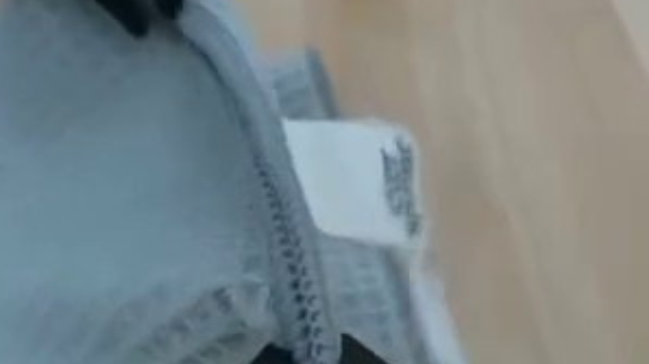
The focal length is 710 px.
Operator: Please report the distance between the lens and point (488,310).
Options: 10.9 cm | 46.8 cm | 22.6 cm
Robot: 22.6 cm
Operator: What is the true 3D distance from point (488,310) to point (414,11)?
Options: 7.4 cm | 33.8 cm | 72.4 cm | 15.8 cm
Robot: 15.8 cm
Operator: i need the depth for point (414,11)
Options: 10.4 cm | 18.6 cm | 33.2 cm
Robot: 33.2 cm
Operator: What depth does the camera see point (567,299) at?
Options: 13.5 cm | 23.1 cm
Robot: 23.1 cm
